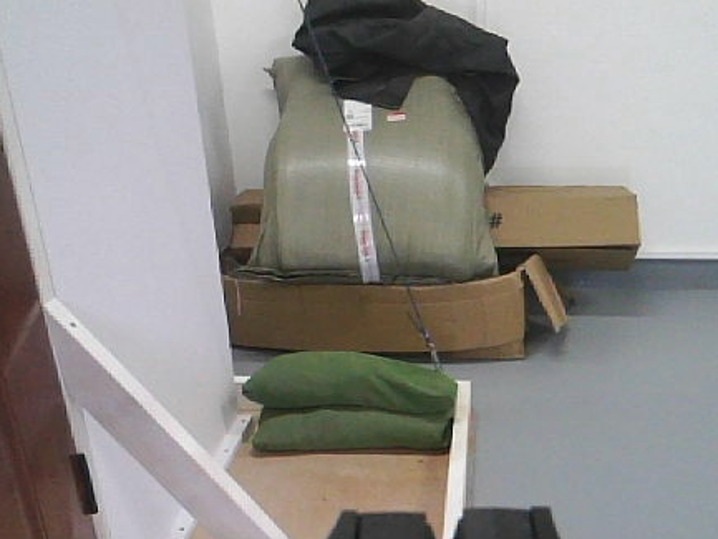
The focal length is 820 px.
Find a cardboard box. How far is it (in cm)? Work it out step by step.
Position in the image: (579, 228)
Opposite edges: (563, 186), (563, 266)
Size in pixels = 266 − 186 = 80 px
Actual size ≈ 23.7 cm
Depth = focal length × actual size ÷ size in pixels = 820 × 23.7 ÷ 80 = 242.9 cm
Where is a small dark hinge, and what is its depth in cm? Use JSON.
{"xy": [85, 486], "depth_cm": 118.5}
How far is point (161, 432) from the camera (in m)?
1.144
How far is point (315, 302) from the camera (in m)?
2.144
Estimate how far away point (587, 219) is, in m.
2.335
